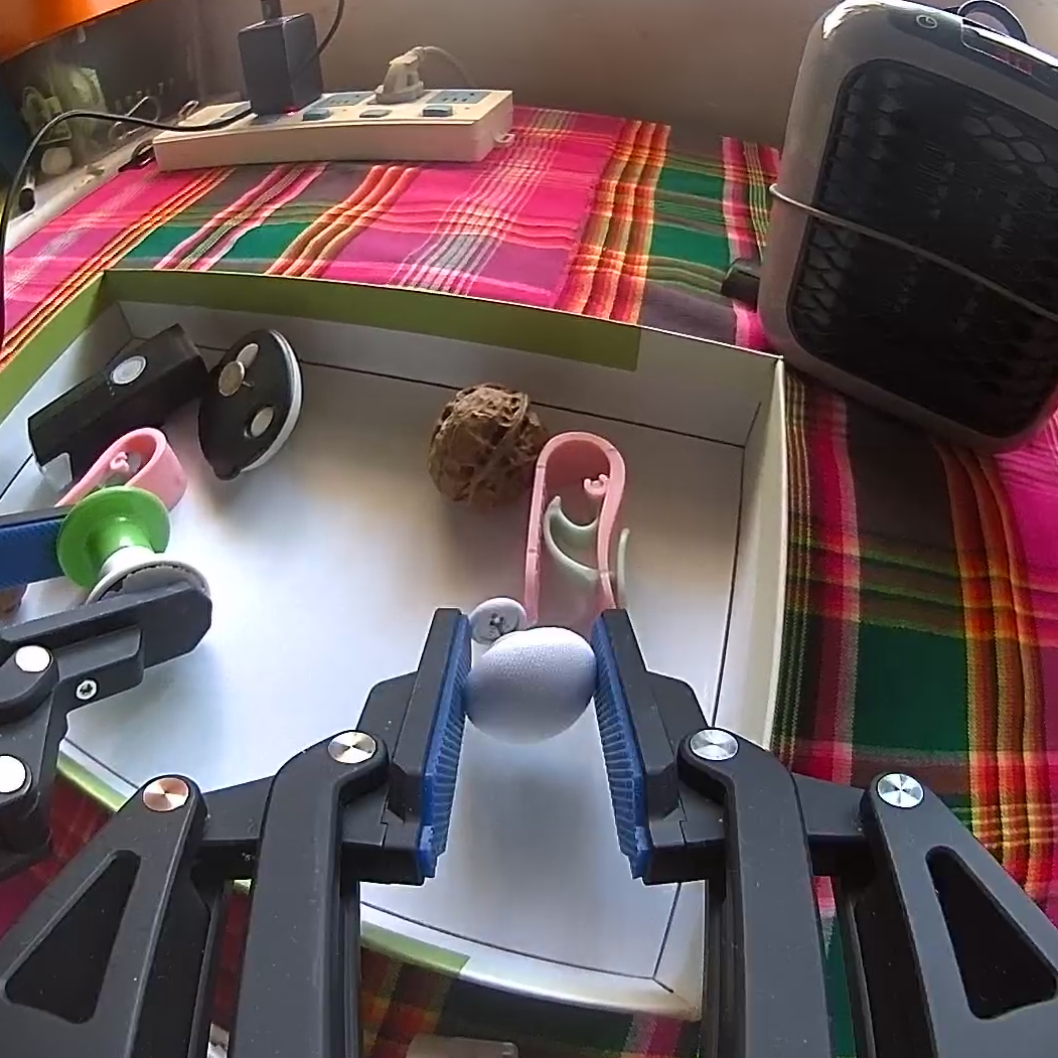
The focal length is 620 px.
[request] Would the brown walnut-like ball at (x=486, y=445) make it through a 4 cm-wide passage?
[reply] Yes
